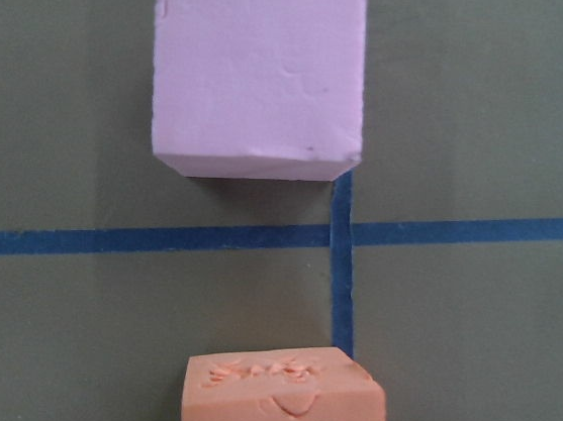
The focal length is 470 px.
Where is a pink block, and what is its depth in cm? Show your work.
Pixel: (259, 78)
Edge pixels: (154, 76), (363, 82)
Size in pixels = √((363 - 154)² + (82 - 76)²) = 209 px
Physical size ≈ 6.1 cm
Distance from the camera = focal length · physical size / size in pixels = 470 · 6.1 / 209 = 13.7 cm
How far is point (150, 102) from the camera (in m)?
0.193
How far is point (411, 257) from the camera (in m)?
0.203
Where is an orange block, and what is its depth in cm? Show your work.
Pixel: (282, 411)
Edge pixels: (181, 406), (385, 406)
Size in pixels = 385 - 181 = 204 px
Physical size ≈ 5.9 cm
Distance from the camera = focal length · physical size / size in pixels = 470 · 5.9 / 204 = 13.6 cm
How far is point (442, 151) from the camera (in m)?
0.204
